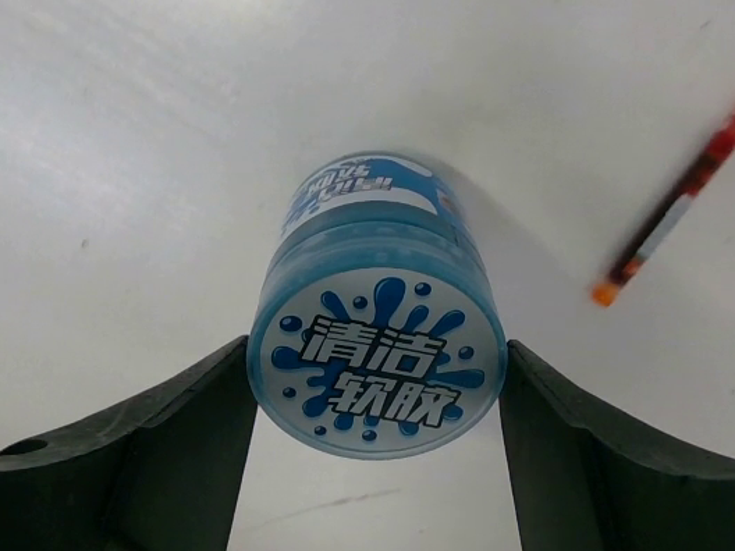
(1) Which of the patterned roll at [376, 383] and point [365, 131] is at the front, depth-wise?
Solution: the patterned roll at [376, 383]
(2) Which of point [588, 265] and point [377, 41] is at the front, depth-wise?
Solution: point [377, 41]
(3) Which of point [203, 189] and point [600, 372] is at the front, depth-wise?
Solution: point [203, 189]
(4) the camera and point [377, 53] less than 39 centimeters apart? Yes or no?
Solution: yes
